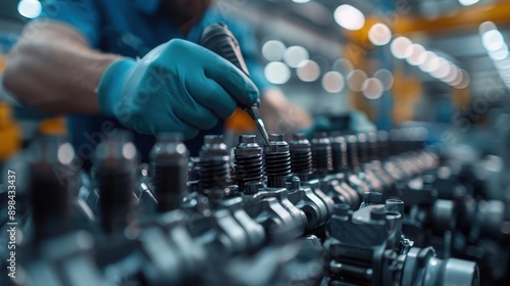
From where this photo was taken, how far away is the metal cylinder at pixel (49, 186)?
Around 29.9 cm.

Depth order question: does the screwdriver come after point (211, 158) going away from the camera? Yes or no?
yes

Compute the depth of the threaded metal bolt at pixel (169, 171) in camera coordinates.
34.1 cm.

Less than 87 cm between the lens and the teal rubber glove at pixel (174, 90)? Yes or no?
yes

